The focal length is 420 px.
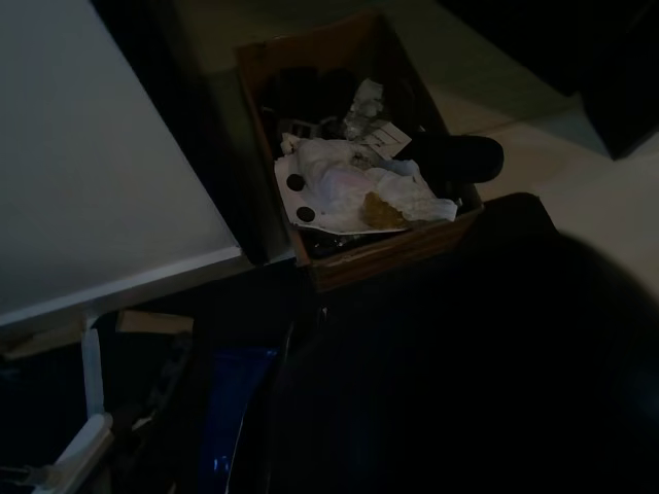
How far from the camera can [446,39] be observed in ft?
3.39

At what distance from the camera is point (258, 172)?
34.59 inches

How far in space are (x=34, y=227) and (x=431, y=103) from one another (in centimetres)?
62.1

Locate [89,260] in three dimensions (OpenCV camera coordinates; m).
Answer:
(-0.346, 0.027, 0.609)

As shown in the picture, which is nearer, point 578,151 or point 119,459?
point 119,459

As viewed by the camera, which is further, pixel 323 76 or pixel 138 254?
pixel 323 76

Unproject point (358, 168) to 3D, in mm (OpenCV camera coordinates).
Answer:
(51, -118, 668)

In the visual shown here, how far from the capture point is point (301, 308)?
0.78m

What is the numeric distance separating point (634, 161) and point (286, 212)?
31.44 inches

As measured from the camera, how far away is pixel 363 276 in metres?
0.78

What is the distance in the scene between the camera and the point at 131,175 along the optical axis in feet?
1.50

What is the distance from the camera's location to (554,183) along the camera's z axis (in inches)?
35.02

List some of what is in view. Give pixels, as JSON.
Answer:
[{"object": "dustpan", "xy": [232, 413]}]

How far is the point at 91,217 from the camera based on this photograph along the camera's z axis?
508 mm

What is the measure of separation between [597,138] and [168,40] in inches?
37.60

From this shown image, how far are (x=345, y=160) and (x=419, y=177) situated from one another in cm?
12.5

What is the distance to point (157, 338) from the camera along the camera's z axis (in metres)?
0.77
